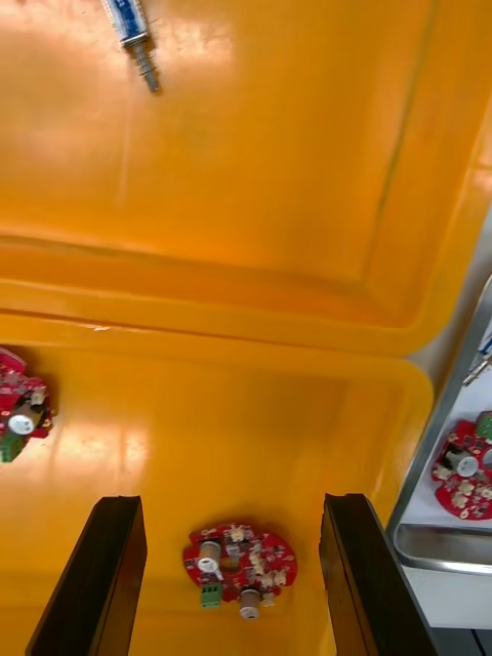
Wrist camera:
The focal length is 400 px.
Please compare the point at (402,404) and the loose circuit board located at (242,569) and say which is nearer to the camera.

The point at (402,404)

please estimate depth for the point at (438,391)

26.7 cm

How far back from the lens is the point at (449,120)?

18.9 cm

